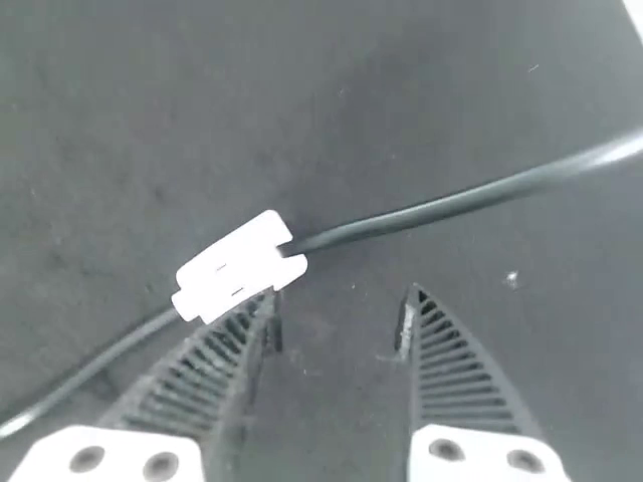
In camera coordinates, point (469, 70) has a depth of 20.1 cm.
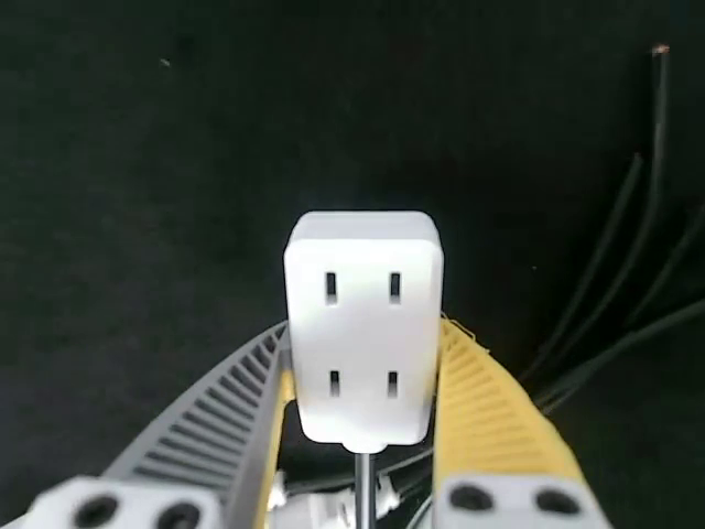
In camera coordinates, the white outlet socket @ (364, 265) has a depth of 9.4 cm.
